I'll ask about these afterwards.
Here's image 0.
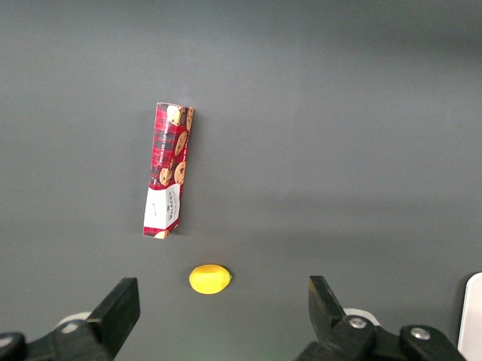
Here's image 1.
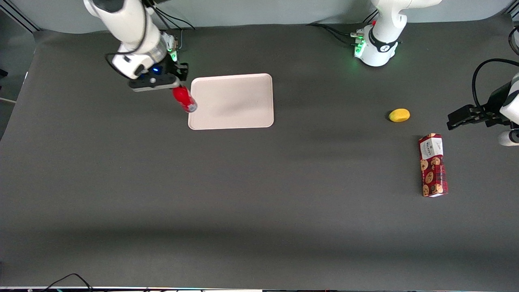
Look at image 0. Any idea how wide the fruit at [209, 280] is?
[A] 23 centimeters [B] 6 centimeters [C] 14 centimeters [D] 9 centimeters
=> B
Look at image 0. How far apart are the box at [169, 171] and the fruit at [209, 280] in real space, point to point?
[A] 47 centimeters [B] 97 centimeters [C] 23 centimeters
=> C
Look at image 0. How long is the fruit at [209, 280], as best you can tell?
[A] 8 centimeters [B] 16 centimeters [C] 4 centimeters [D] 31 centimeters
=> A
